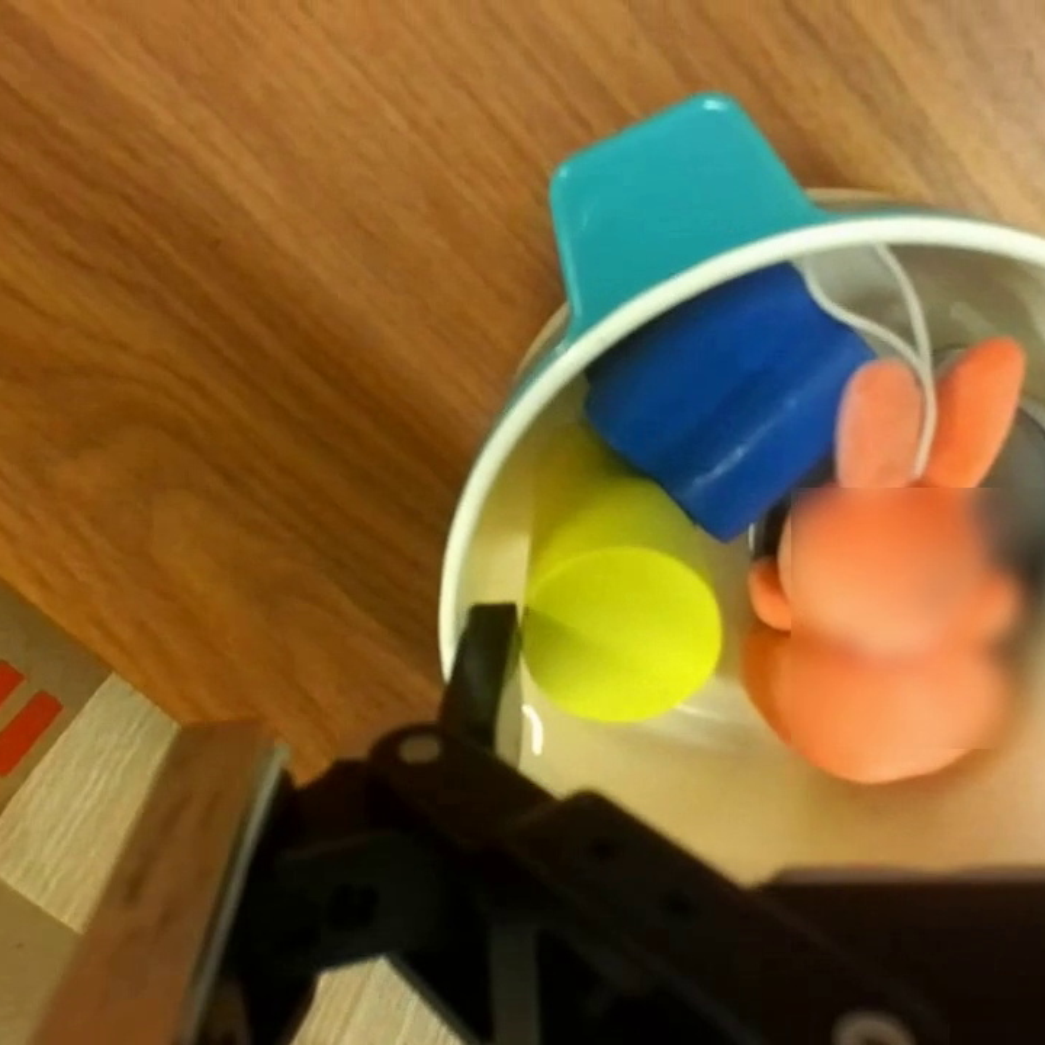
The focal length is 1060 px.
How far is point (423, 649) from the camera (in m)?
0.23
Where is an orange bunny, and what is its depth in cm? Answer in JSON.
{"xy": [875, 698], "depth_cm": 18.6}
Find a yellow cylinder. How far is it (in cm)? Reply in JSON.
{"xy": [623, 630], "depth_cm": 15.9}
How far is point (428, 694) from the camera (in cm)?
23.6
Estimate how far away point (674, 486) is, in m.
0.17
